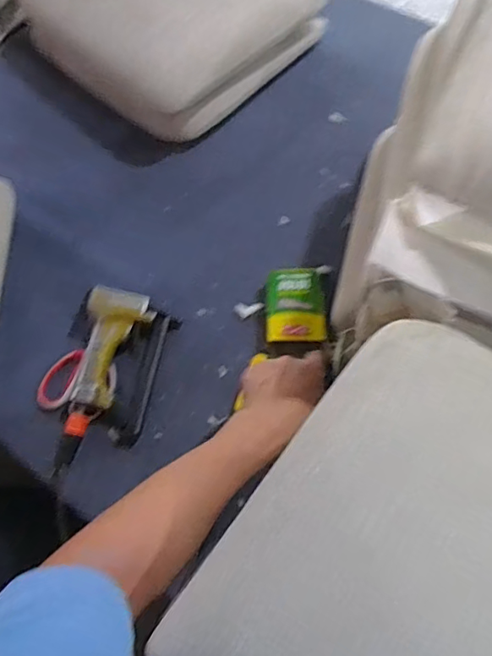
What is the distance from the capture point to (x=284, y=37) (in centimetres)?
91.4

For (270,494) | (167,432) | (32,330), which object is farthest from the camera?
(32,330)

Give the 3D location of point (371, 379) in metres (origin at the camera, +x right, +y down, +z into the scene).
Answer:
(0.109, 0.044, 0.459)

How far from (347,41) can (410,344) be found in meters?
0.745

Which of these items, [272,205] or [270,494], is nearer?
[270,494]

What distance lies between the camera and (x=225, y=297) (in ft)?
2.568

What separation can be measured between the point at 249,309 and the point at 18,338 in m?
0.341

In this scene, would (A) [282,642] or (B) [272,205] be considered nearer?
(A) [282,642]

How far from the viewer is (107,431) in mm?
696

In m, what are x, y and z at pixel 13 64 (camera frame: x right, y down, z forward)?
(-0.469, -0.530, 1.061)

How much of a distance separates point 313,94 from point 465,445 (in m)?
0.731

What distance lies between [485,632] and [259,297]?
19.73 inches

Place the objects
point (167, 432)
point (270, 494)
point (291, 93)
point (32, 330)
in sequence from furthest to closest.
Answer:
1. point (291, 93)
2. point (32, 330)
3. point (167, 432)
4. point (270, 494)

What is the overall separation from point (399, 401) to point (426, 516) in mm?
93

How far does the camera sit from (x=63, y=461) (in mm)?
679

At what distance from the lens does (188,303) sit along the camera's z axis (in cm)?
77.3

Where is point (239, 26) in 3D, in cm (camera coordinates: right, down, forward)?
(-1.0, -48.4, 84.7)

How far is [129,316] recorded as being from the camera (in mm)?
738

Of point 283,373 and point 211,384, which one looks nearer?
point 283,373

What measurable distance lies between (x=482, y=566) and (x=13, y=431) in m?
0.578

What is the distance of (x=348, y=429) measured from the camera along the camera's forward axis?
44.1cm

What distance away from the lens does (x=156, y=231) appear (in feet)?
2.843

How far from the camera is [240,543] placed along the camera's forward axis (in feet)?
1.397
